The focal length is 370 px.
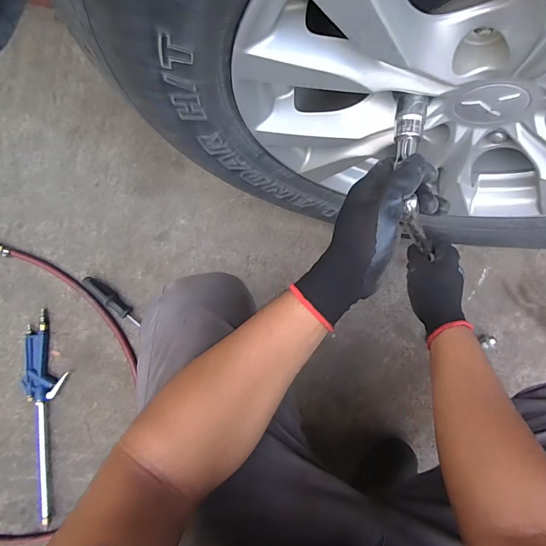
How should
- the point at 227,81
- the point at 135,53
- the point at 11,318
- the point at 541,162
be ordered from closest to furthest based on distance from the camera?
the point at 135,53 → the point at 227,81 → the point at 541,162 → the point at 11,318

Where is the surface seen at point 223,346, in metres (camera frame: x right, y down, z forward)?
(-0.046, 0.068, 0.335)

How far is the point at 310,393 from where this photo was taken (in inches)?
28.07

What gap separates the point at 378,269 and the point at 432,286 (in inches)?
9.45

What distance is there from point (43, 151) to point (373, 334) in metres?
0.75

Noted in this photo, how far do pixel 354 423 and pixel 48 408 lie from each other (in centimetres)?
57.6

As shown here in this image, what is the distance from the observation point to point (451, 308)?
50.0 centimetres

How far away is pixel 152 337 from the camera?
1.358ft

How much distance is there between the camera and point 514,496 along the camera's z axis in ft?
1.02

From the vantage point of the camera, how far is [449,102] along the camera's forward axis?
346mm

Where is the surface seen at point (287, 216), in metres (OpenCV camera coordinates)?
(0.029, -0.112, 0.728)

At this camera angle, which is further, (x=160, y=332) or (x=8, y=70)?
(x=8, y=70)

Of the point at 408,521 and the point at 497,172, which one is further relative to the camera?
the point at 497,172

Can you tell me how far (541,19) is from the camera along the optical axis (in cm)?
21.6

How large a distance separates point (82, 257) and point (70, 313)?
11.2 cm

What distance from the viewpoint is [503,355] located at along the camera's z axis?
0.74 metres

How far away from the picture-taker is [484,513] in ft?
1.05

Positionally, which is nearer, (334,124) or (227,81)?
(227,81)

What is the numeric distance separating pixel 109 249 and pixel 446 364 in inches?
24.51

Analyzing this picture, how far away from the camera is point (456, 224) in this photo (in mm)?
552

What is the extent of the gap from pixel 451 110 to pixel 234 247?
462mm

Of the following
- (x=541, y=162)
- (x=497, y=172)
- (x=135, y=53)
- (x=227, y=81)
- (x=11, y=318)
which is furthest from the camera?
(x=11, y=318)

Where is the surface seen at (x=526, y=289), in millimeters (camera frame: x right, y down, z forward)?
(515, 34, 743)
